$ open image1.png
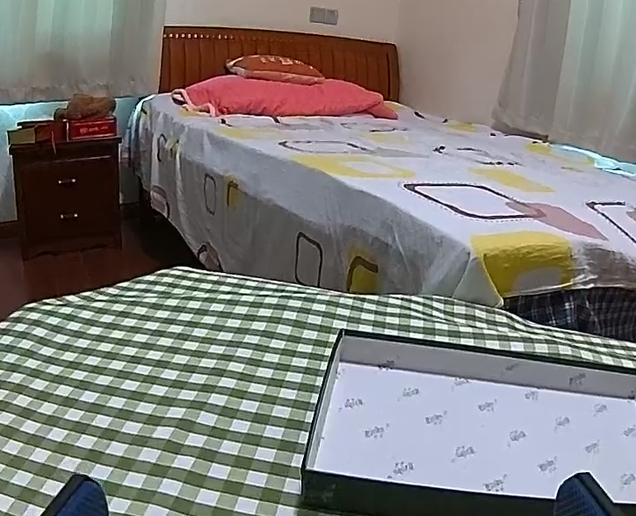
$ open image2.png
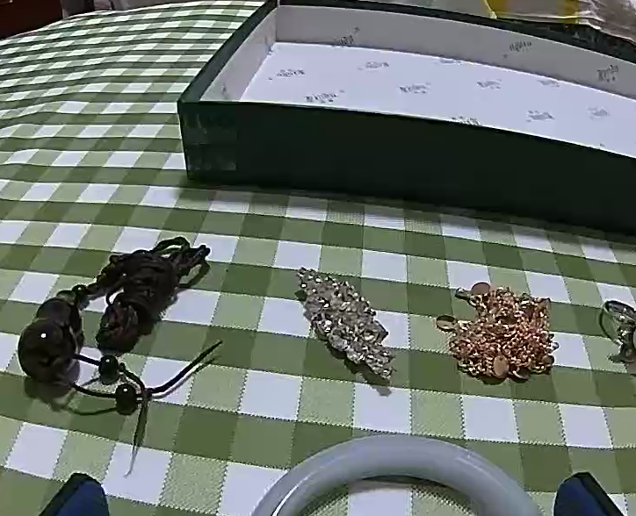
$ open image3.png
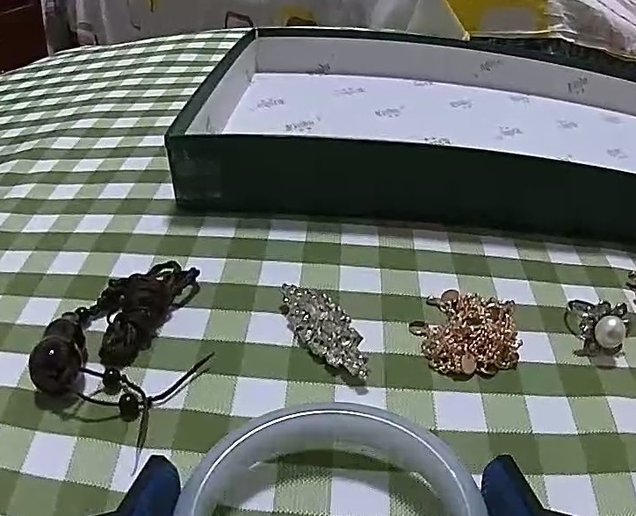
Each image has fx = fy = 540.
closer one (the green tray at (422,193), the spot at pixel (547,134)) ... green tray at (422,193)
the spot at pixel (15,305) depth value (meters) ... 0.18
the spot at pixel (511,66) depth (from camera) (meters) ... 0.37
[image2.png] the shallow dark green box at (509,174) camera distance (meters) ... 0.20
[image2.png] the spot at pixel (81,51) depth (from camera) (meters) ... 0.37
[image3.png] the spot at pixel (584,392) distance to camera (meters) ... 0.15
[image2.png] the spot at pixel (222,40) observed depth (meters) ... 0.38
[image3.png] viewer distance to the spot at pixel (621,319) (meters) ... 0.16
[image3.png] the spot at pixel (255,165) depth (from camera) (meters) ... 0.21
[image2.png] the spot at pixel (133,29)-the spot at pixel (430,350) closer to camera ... spot at pixel (430,350)
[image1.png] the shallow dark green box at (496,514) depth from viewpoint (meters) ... 0.32
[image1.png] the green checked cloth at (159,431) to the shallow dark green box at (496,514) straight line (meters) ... 0.27
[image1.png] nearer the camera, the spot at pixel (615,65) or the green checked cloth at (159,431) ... green checked cloth at (159,431)
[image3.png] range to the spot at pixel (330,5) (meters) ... 0.67
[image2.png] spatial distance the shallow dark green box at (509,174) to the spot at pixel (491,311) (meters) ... 0.06
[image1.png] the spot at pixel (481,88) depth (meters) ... 2.49
